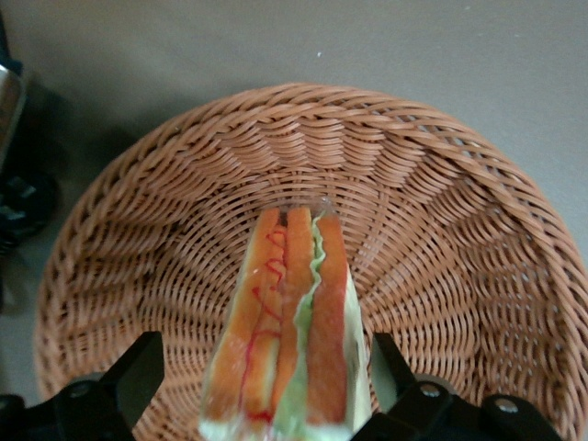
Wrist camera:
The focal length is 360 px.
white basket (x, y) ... White basket not visible
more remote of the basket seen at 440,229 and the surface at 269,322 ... The basket seen at 440,229
